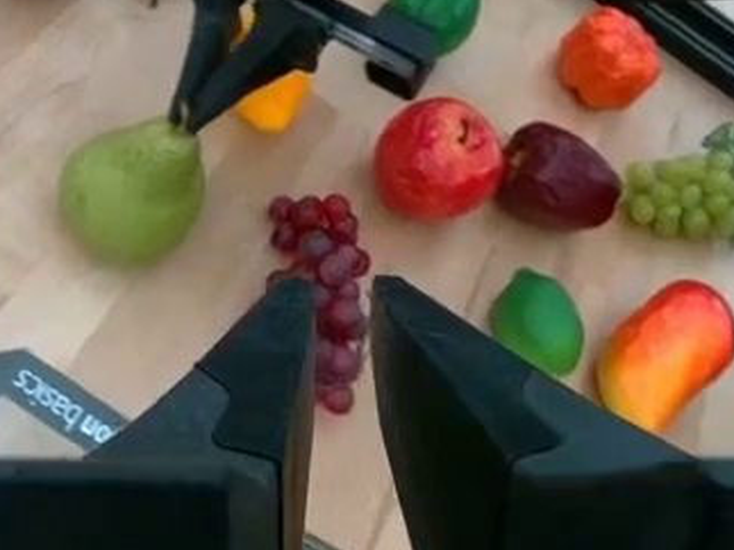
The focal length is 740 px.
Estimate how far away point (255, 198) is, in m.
0.47
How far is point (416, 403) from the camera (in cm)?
8.2
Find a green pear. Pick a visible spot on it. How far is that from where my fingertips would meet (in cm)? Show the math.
Where the fingertips would meet: pixel (340, 315), depth ≈ 11.0 cm
Green pear: pixel (132, 180), depth ≈ 37.0 cm
Forward = object depth − fingertip depth = 37.0 − 11.0 = 26.0 cm
Right of the fingertips ≈ -8.0 cm
Down from the fingertips ≈ -2.2 cm
Straight-line distance = √(forward² + right² + down²) = √(26.0² + (-8.0)² + (-2.2)²) = 27.3 cm
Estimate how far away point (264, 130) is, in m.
0.49
